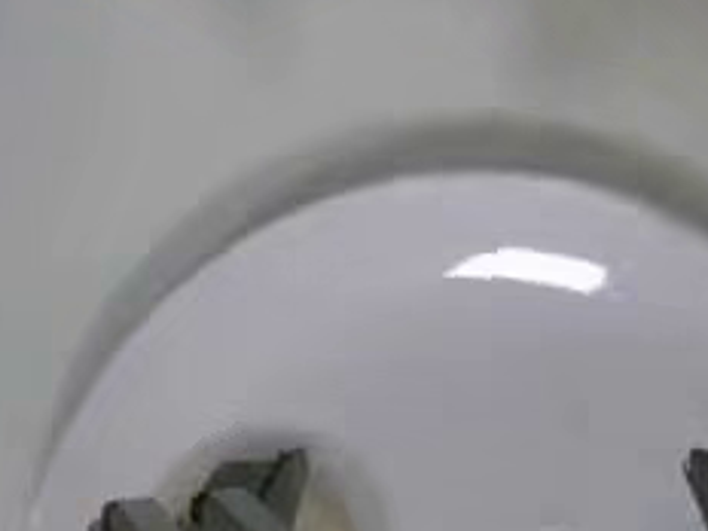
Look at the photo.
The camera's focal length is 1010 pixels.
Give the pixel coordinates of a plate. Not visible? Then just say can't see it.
(474,321)
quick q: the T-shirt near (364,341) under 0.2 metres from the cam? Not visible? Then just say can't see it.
can't see it
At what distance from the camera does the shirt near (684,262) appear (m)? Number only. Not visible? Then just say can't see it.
can't see it
